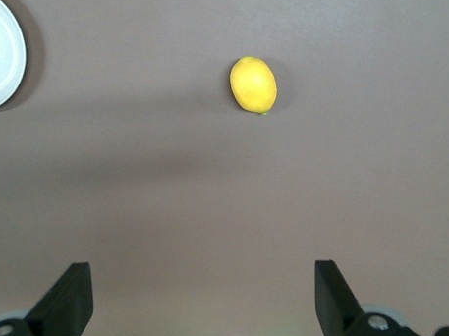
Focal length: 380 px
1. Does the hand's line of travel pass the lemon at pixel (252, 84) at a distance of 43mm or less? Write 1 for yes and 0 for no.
0
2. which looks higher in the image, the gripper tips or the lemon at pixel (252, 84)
In the image, the lemon at pixel (252, 84) appears higher than the gripper tips.
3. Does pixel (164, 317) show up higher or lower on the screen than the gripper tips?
In the photo, pixel (164, 317) appears lower than the gripper tips.
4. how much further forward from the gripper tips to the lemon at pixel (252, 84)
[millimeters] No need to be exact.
The gripper's remaining advance to be level with the lemon at pixel (252, 84) is 374mm.
